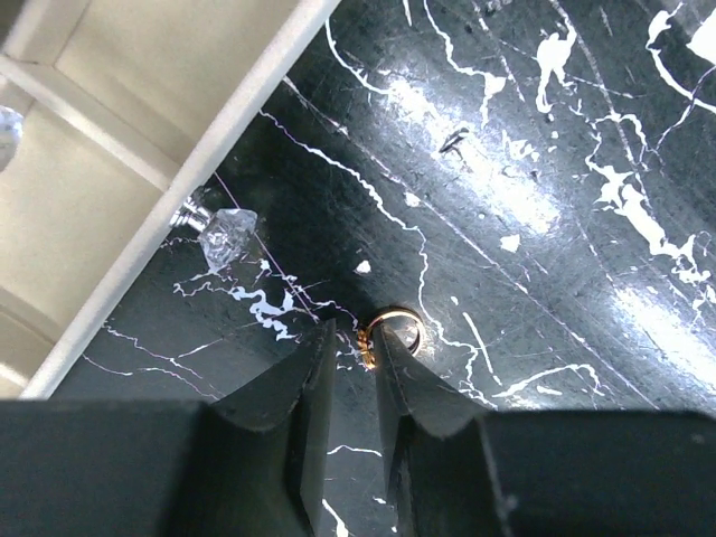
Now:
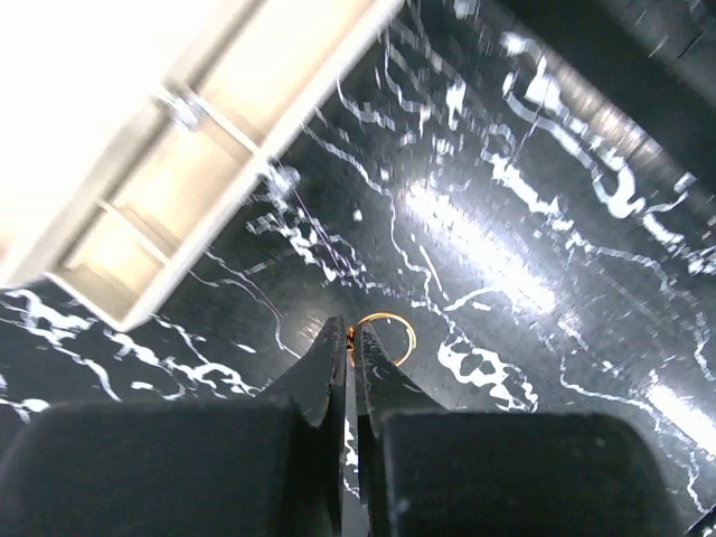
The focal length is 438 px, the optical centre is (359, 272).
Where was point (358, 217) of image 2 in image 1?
[363, 268]
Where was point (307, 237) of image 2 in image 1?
[276, 302]
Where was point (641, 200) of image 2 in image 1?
out of view
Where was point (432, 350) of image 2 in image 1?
hidden
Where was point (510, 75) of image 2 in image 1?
[669, 3]
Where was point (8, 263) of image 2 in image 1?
out of view
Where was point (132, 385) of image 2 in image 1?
hidden
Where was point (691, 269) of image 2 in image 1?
out of view
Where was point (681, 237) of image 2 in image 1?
out of view
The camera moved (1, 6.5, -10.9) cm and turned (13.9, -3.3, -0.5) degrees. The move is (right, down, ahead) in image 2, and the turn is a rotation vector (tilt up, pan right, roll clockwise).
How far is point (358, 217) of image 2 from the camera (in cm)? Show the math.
Match in image 1: (363, 268)
Lens distortion: small
Without the rotation = (363, 268) rotated by (-13.9, 3.3, 0.5) degrees = (388, 376)
Shift in y = 376 - 217 = 159 px
Pixels from centre = 376 - 272 = 104 px
Depth = (focal length · move down - pixels from centre · move ahead) / shift = (438 · 6.5 - 104 · (-10.9)) / 159 = (2847 - (-1133.6)) / 159 = 3980.6 / 159 = 25.0 cm
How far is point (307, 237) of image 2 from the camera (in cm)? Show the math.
Match in image 1: (276, 302)
Lens distortion: small
Without the rotation = (276, 302) rotated by (-13.9, 3.3, 0.5) degrees = (298, 411)
Shift in y = 411 - 237 = 174 px
Pixels from centre = 411 - 272 = 139 px
Depth = (focal length · move down - pixels from centre · move ahead) / shift = (438 · 6.5 - 139 · (-10.9)) / 174 = (2847 - (-1515.1)) / 174 = 4362.1 / 174 = 25.1 cm
